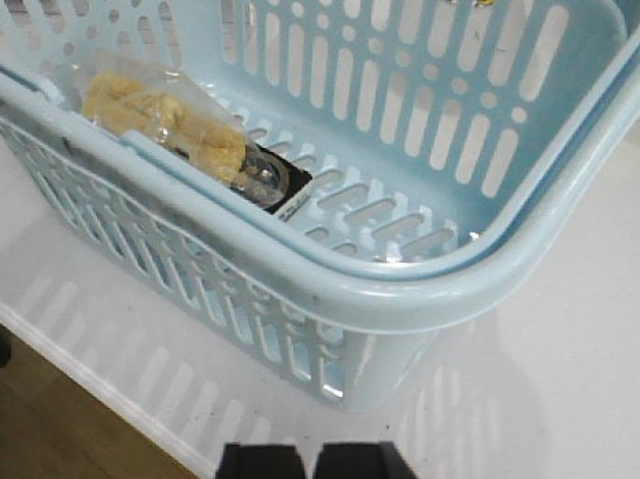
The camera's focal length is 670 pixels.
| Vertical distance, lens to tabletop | 14 inches |
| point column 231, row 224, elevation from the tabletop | 7 inches |
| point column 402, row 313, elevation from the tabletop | 7 inches |
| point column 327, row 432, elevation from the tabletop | 0 inches |
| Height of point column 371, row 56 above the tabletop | 3 inches |
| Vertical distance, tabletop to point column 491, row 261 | 7 inches |
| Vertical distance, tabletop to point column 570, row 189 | 7 inches |
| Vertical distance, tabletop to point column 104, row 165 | 7 inches |
